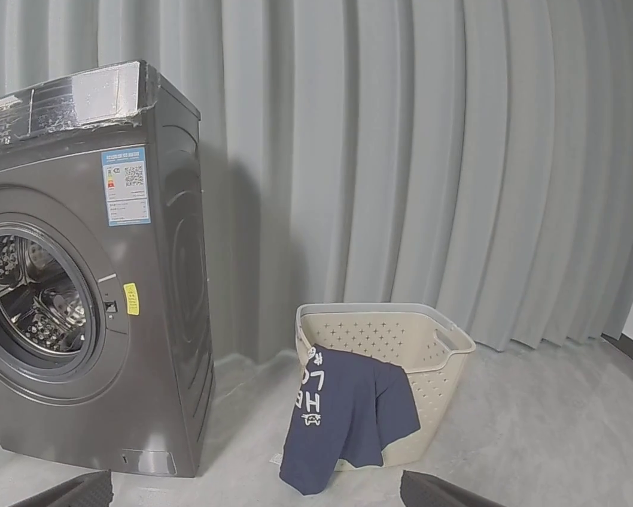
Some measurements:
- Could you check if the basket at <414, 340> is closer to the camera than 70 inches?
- Yep
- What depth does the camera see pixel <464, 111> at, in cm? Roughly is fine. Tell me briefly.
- Pixel <464, 111> has a depth from the camera of 105 centimetres.
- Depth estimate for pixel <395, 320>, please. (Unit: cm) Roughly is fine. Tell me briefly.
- From the viewpoint of this photo, pixel <395, 320> is 86 centimetres away.
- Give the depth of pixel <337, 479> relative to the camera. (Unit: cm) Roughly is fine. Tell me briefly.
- Pixel <337, 479> is at a depth of 64 centimetres.
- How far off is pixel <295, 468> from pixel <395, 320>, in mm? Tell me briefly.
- The direct distance between pixel <395, 320> and pixel <295, 468> works out to 474 millimetres.
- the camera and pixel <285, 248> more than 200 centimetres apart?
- Nope
